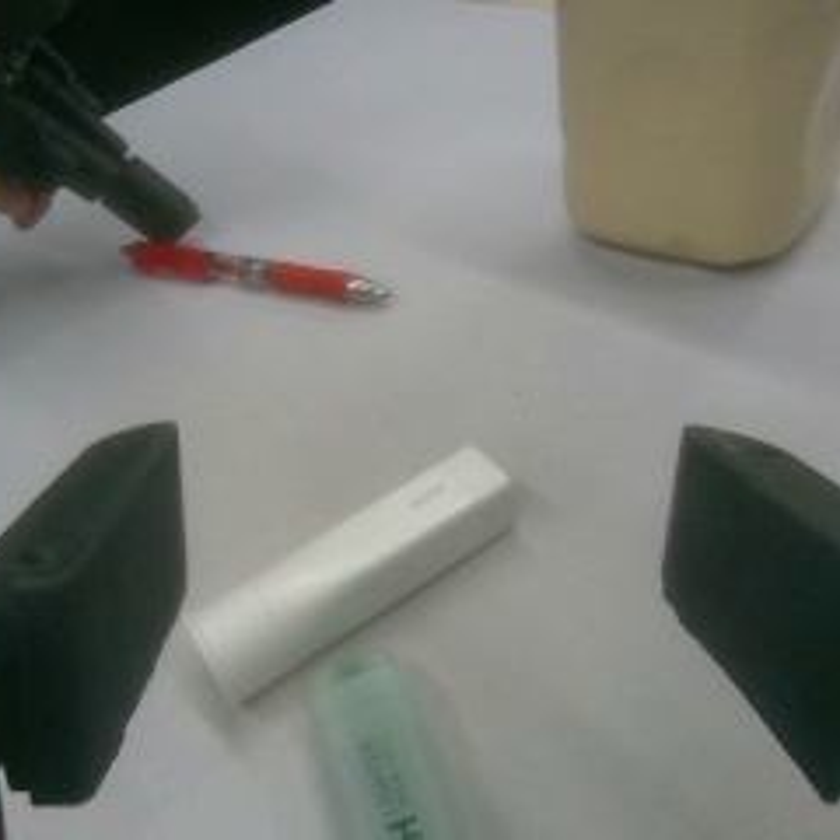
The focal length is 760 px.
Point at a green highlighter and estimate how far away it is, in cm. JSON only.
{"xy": [397, 796], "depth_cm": 15.1}
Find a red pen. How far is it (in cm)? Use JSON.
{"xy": [173, 260], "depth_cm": 34.4}
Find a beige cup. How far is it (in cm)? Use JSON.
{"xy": [708, 85], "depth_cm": 22.3}
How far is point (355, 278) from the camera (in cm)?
30.3
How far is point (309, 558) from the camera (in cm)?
19.0
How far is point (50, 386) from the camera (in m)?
0.31
